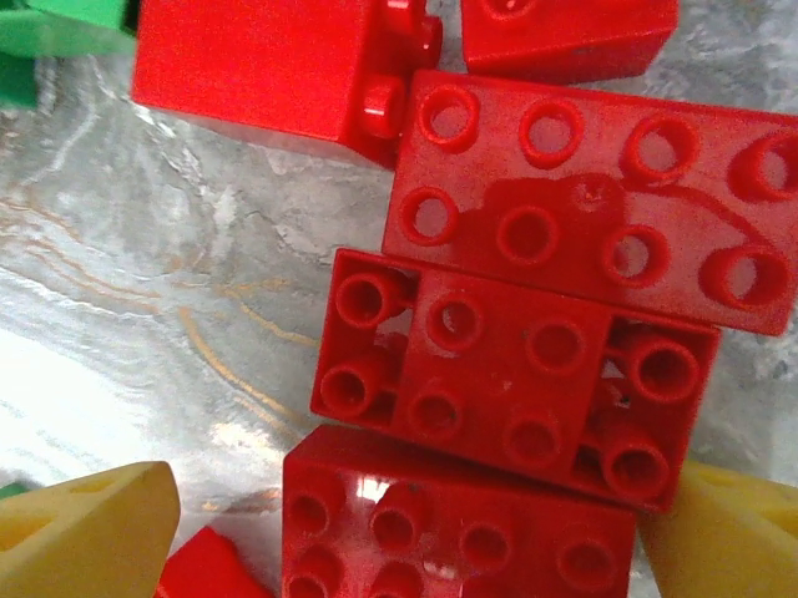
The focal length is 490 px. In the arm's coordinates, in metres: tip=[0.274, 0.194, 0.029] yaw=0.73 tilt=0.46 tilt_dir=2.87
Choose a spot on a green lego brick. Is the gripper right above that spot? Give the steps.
Green lego brick: at (20, 75)
Going straight down, the gripper lands at: (406, 483)
Error right in the picture ≈ -0.096 m
Error up in the picture ≈ 0.090 m
Picture right, in the arm's axes = (cos(yaw), sin(yaw)) = (cos(0.73), sin(0.73)) = (0.745, 0.667)
Picture up, in the arm's axes = (-sin(yaw), cos(yaw)) = (-0.667, 0.745)
Move = error right * picture right + error up * picture up = -0.096 * (0.745, 0.667) + 0.090 * (-0.667, 0.745) = (-0.132, 0.003) m
Goal = tip + move = (0.274, 0.194) + (-0.132, 0.003) = (0.142, 0.197) m
Distance to move = sqrt((-0.132)^2 + 0.003^2) = 0.132 m
Lined up (within 0.02 m)? 0.132 >= 0.02, so no
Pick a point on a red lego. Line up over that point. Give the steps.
Red lego: at (389, 517)
Going straight down, the gripper lands at: (406, 483)
Error right in the picture ≈ -0.002 m
Error up in the picture ≈ -0.004 m
Picture right, in the arm's axes = (cos(yaw), sin(yaw)) = (cos(0.73), sin(0.73)) = (0.745, 0.667)
Picture up, in the arm's axes = (-sin(yaw), cos(yaw)) = (-0.667, 0.745)
Move = error right * picture right + error up * picture up = -0.002 * (0.745, 0.667) + (-0.004) * (-0.667, 0.745) = (0.001, -0.004) m
Goal = tip + move = (0.274, 0.194) + (0.001, -0.004) = (0.275, 0.190) m
Distance to move = sqrt(0.001^2 + (-0.004)^2) = 0.004 m
Lined up to begin with (within 0.02 m)? 0.004 < 0.02, so yes
